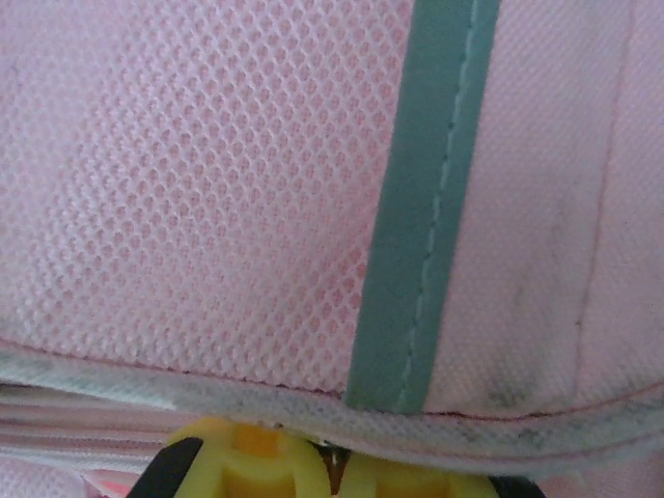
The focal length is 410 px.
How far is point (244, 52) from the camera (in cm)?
6.3
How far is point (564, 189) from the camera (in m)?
0.062
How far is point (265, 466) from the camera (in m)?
0.064
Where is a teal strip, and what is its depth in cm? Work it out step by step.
Location: (450, 40)
Opposite edges: (381, 196), (461, 210)
Span in the image = √((461 − 381)² + (210 − 196)²) = 81 px
Actual span ≈ 1.2 cm
Distance = focal length × actual span ÷ span in the image = 410 × 1.2 ÷ 81 = 6.1 cm
